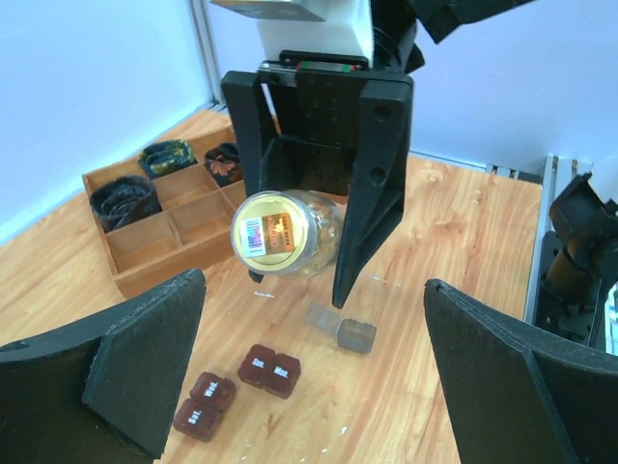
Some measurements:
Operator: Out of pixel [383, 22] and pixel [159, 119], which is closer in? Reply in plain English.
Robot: Weighing pixel [383, 22] against pixel [159, 119] for camera distance, the nearer is pixel [383, 22].
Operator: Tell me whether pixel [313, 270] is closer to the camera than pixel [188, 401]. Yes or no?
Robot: yes
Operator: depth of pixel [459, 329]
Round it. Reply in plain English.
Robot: Pixel [459, 329] sits 0.11 m from the camera.
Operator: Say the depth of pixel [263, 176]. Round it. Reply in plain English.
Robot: From where the picture was taken, pixel [263, 176] is about 0.22 m away.
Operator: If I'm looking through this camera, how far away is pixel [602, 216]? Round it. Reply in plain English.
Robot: The distance between the lens and pixel [602, 216] is 0.34 m.
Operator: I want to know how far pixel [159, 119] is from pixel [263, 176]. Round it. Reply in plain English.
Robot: The vector from pixel [159, 119] to pixel [263, 176] has a length of 0.69 m.
